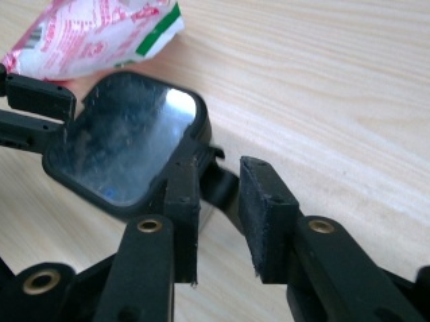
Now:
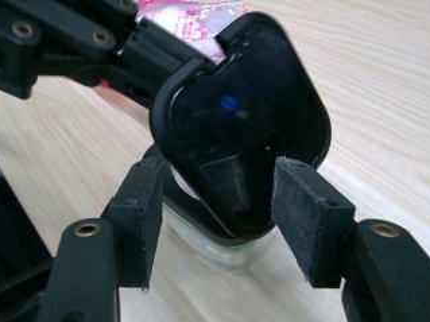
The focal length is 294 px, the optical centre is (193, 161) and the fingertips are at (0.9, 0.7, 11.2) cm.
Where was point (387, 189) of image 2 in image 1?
[322, 136]
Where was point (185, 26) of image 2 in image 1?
[102, 11]
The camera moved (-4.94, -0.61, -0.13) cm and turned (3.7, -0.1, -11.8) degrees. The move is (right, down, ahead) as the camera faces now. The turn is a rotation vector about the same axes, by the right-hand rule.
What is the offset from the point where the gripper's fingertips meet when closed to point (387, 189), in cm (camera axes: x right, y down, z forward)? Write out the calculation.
Match in image 1: (322, 136)
Lens distortion: small
Corrected for the turn = (322, 136) rotated by (-3.7, 0.1, 11.8) degrees = (323, 182)
Disparity in x = 323 − 387 = -64 px
Pixels from centre = 323 − 193 = 130 px
Depth = (focal length × move right − pixels from centre × move ahead) ÷ disparity = (294 × (-4.94) − 130 × (-0.13)) ÷ (-64) = (-1452.36 − (-16.9)) ÷ (-64) = -1435.46 ÷ (-64) = 22.4 cm
Right of the camera ≈ 15.0 cm
Down from the camera ≈ 2.1 cm
Offset = (right, down, depth) − fingertips = (15.0, 2.1, 22.4) − (0.9, 0.7, 11.2) = (14.1, 1.4, 11.2) cm
Between the fingers? no
